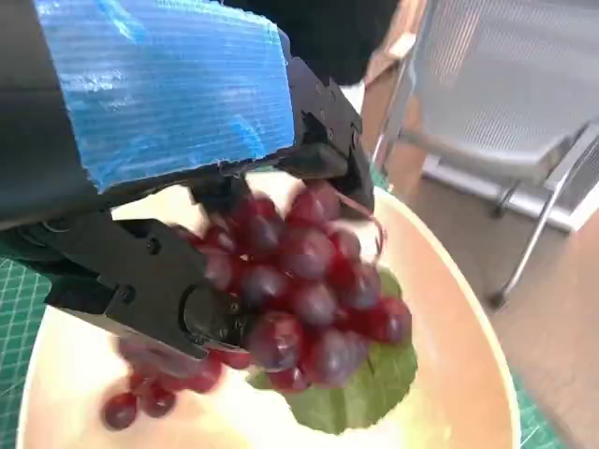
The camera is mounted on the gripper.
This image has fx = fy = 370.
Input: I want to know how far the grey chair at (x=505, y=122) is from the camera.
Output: 92 cm
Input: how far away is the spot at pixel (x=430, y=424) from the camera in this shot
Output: 21 cm
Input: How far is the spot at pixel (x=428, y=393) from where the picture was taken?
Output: 22 cm
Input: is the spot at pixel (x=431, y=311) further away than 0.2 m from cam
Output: yep
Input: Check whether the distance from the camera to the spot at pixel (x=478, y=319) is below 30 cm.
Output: yep
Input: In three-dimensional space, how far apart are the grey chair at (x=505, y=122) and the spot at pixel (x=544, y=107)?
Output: 8 cm
